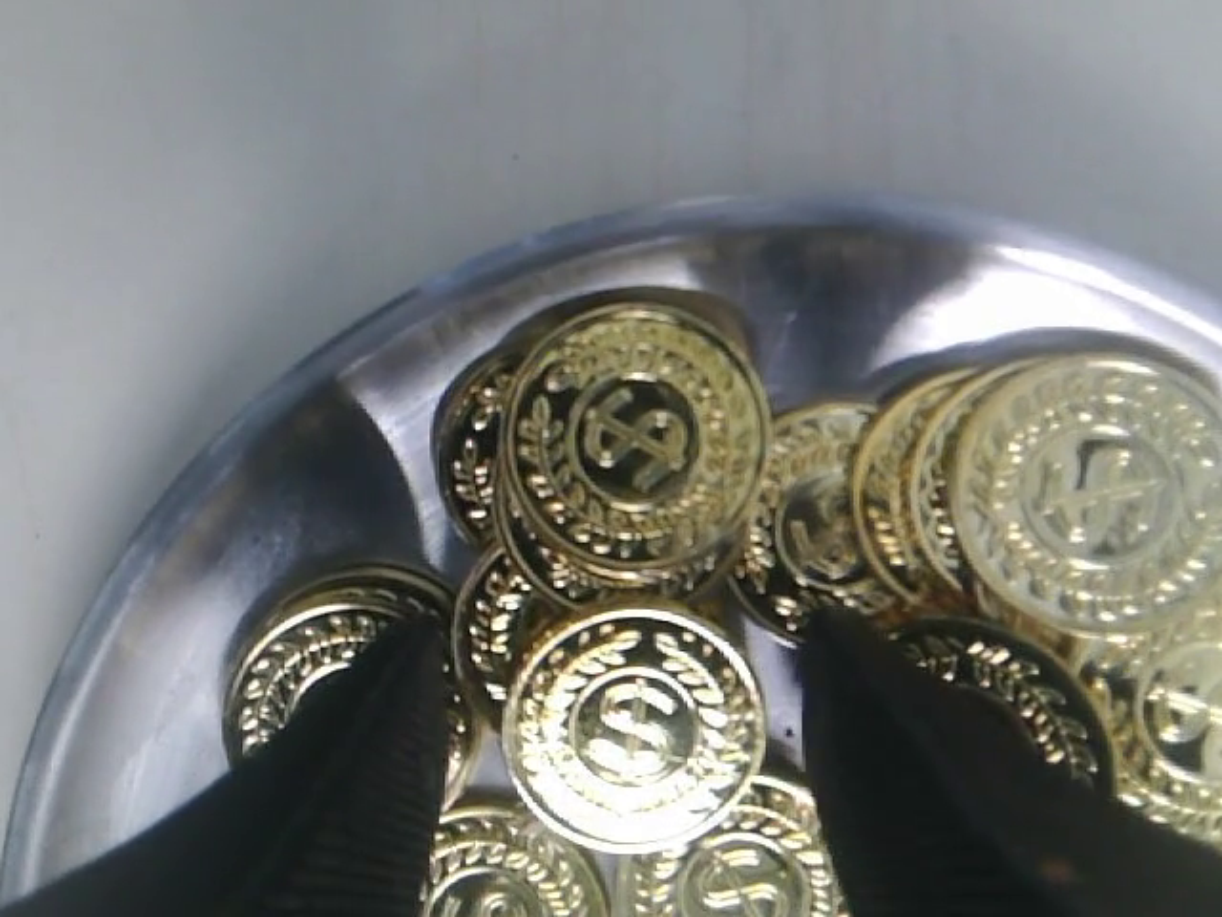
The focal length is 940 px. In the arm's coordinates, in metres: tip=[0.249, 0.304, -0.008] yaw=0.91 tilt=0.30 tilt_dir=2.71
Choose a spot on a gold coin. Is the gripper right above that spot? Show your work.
Gold coin: at (634, 734)
Where the gripper would land: (620, 686)
Gap right in the image ~ 0.002 m
Gap up in the image ~ -0.006 m
Image right, in the arm's axes = (cos(yaw), sin(yaw)) = (cos(0.91), sin(0.91)) = (0.614, 0.790)
Image up, in the arm's axes = (-sin(yaw), cos(yaw)) = (-0.790, 0.614)
Move = gap right * image right + gap up * image up = 0.002 * (0.614, 0.790) + (-0.006) * (-0.790, 0.614) = (0.006, -0.002) m
Goal = tip + move = (0.249, 0.304) + (0.006, -0.002) = (0.255, 0.302) m
Length of the move = sqrt(0.006**2 + (-0.002)**2) = 0.006 m
Lined up (within 0.02 m)? 0.006 < 0.02, so yes
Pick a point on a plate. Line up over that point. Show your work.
Plate: at (863, 295)
Where the gripper would land: (620, 686)
Gap right in the image ~ 0.030 m
Gap up in the image ~ 0.050 m
Image right, in the arm's axes = (cos(yaw), sin(yaw)) = (cos(0.91), sin(0.91)) = (0.614, 0.790)
Image up, in the arm's axes = (-sin(yaw), cos(yaw)) = (-0.790, 0.614)
Move = gap right * image right + gap up * image up = 0.030 * (0.614, 0.790) + 0.050 * (-0.790, 0.614) = (-0.021, 0.054) m
Goal = tip + move = (0.249, 0.304) + (-0.021, 0.054) = (0.228, 0.358) m
Length of the move = sqrt((-0.021)**2 + 0.054**2) = 0.058 m
Already lined up (within 0.02 m)? 0.058 >= 0.02, so no
